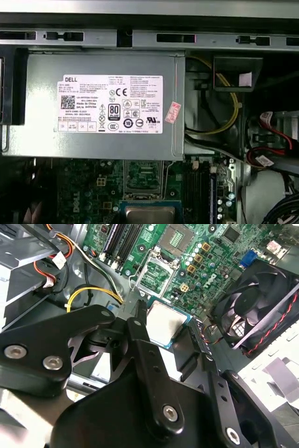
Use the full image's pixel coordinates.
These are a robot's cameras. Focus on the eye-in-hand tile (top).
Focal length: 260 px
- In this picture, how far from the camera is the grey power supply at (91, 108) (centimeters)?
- Along the camera's viewing axis, the grey power supply at (91, 108) is 18.9 centimeters out.
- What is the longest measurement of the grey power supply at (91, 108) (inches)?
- The length of the grey power supply at (91, 108) is about 4.6 inches.
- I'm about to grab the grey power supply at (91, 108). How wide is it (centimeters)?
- The grey power supply at (91, 108) is roughly 7.8 centimeters across.
